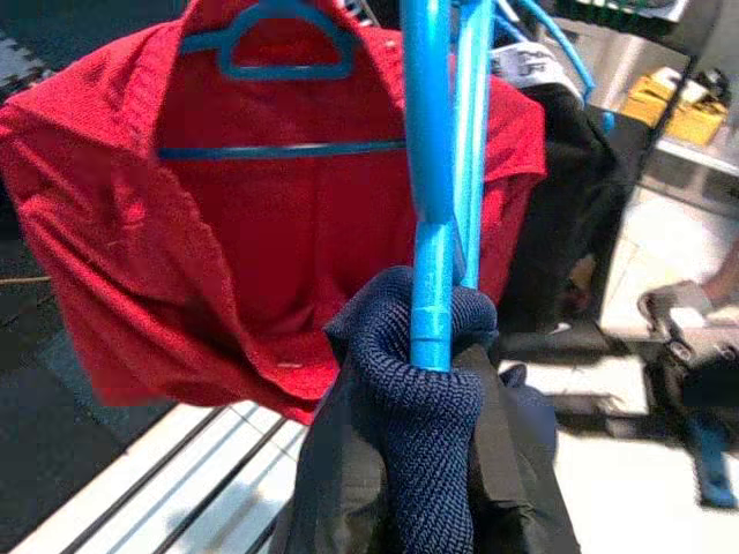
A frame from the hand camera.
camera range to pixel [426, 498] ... 6.0 centimeters
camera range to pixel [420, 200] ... 7.2 centimeters
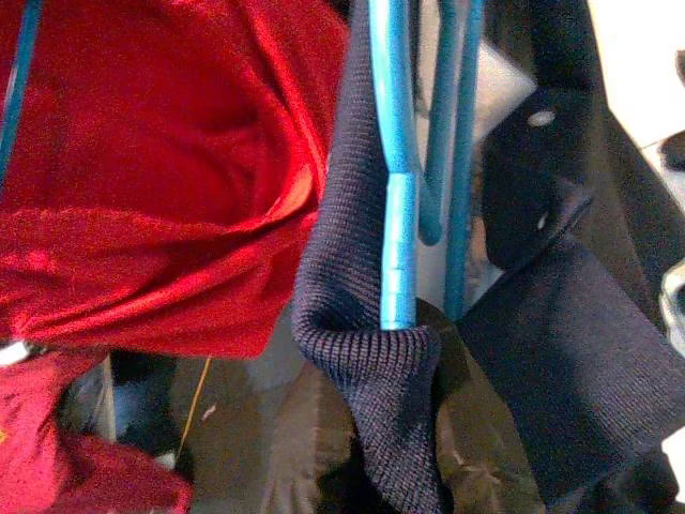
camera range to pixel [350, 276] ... 7.2 centimeters
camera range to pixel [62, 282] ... 33.1 centimeters
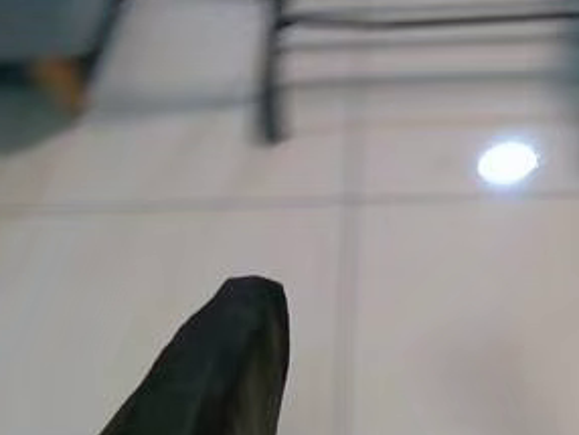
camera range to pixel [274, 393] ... 9.8 centimeters
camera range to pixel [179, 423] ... 7.1 centimeters
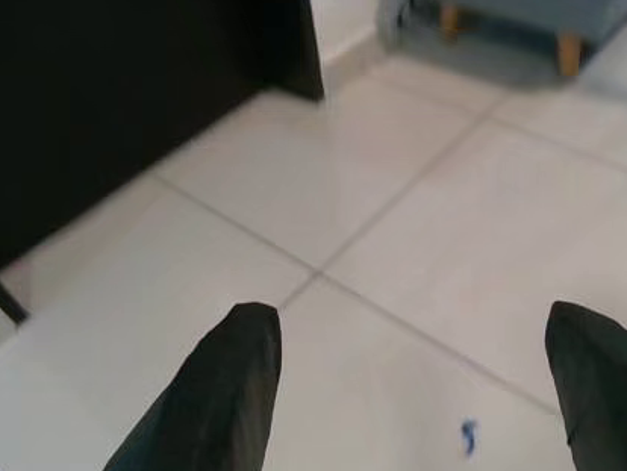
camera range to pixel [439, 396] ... 90.1 centimeters
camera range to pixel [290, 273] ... 109.6 centimeters
